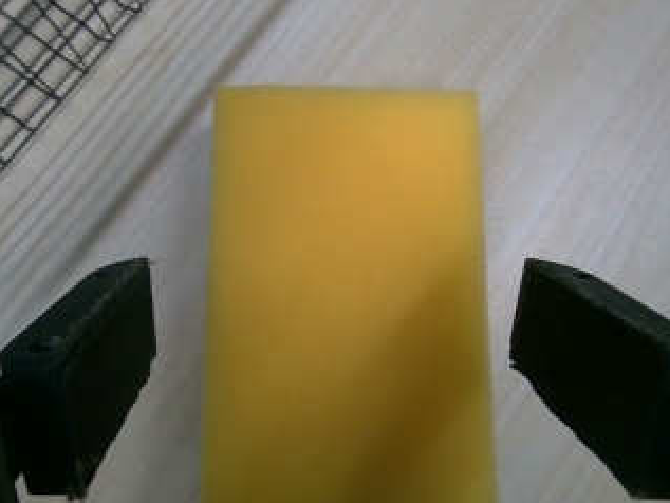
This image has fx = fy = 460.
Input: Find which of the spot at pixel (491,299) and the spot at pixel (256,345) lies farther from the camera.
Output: The spot at pixel (491,299).
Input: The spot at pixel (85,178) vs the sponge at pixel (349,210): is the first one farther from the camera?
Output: Yes.
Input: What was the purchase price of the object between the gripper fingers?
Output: The photo cannot show its price
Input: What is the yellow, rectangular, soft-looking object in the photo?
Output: A sponge
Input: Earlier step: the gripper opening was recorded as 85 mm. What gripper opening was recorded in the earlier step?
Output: The recorded gripper opening was 85 mm.
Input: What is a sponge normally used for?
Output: Cleaning and wiping surfaces
